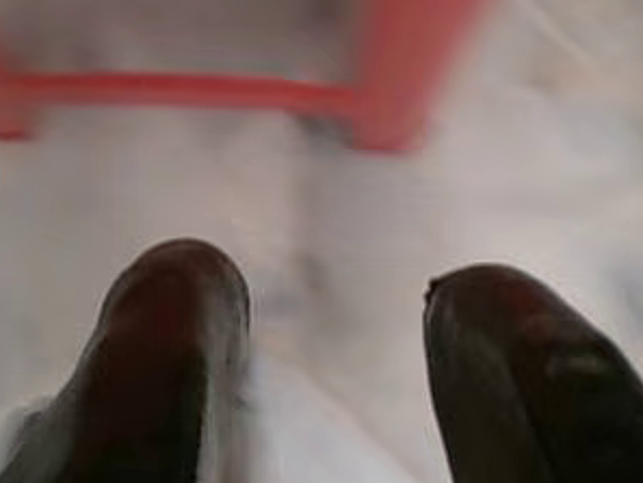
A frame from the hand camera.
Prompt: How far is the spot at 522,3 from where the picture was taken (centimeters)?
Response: 66.9 cm

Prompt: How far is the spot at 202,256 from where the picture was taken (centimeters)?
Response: 9.4 cm

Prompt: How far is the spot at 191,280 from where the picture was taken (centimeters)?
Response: 8.4 cm

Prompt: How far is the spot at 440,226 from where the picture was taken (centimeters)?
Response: 63.4 cm

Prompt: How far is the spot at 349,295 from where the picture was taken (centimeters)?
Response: 62.9 cm

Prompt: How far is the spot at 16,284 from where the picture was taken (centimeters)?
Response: 60.6 cm

